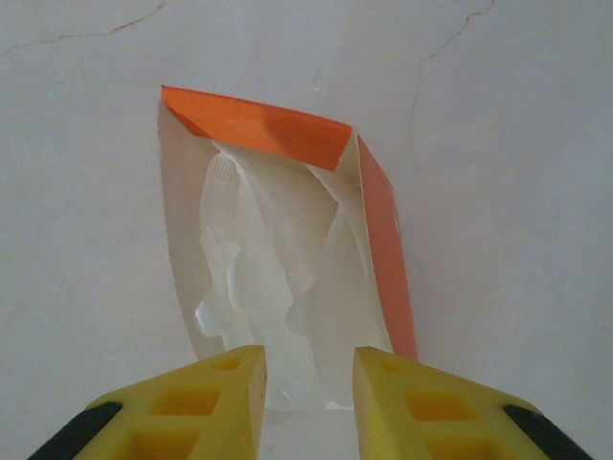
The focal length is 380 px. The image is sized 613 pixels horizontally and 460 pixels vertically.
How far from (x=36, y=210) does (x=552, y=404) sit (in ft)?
1.05

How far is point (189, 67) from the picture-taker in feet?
0.76

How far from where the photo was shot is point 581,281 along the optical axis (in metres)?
0.20

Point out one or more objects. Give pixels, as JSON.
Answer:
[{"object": "pack", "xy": [378, 230]}]

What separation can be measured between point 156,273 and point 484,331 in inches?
7.46

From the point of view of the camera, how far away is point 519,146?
0.686 ft

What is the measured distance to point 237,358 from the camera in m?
0.08

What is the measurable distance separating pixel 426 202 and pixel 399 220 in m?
0.02

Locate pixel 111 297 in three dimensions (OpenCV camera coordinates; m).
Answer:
(-0.117, 0.041, 0.226)

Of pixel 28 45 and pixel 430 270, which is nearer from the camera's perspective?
pixel 430 270

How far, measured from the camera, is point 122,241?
0.748ft

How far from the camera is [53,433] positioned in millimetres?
223

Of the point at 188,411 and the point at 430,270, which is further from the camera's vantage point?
the point at 430,270

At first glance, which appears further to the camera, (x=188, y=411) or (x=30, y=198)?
(x=30, y=198)

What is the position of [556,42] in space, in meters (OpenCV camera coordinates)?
(0.143, -0.107, 0.212)

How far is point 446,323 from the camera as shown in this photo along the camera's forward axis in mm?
206

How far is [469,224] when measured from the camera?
0.21 metres

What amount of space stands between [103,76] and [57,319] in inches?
6.10
